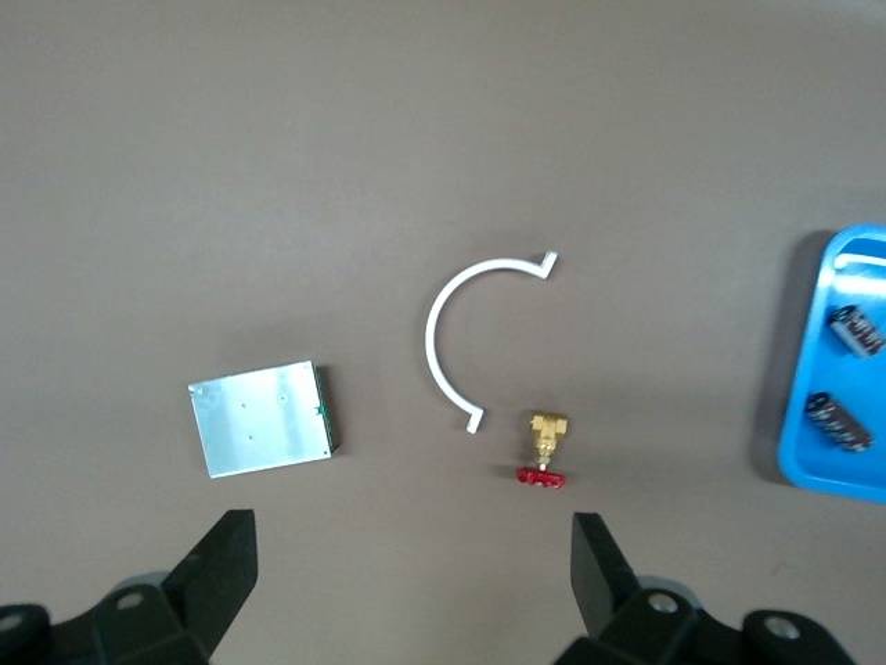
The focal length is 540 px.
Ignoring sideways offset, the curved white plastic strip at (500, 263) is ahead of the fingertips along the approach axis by 379 mm.
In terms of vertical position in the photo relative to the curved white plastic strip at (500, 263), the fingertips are further down.
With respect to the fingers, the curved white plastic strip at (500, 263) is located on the right.
